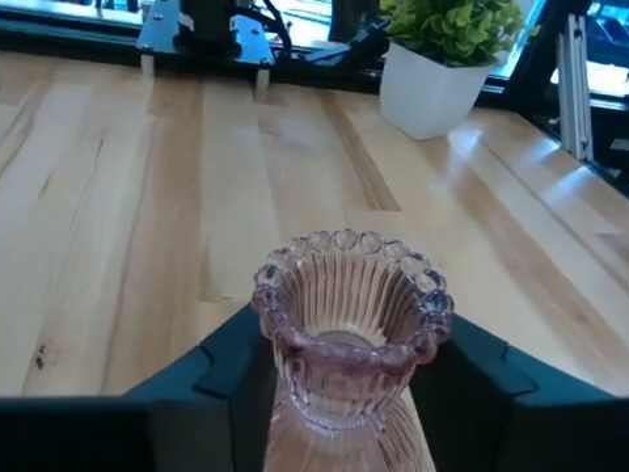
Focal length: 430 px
Which is closest to the camera between pixel (543, 349) and pixel (439, 144)?
Answer: pixel (543, 349)
Taking 3.9 in as the threshold, is pixel (70, 186) beyond it from the camera? Reply YES or NO.
Answer: YES
Tell me the distance from the viewpoint to pixel (257, 109). I need it in inches. Roughly is fine. Number only.
Answer: 15
Does pixel (480, 317) appear deeper in the image than pixel (405, 177)? Reply YES or NO.
Answer: NO
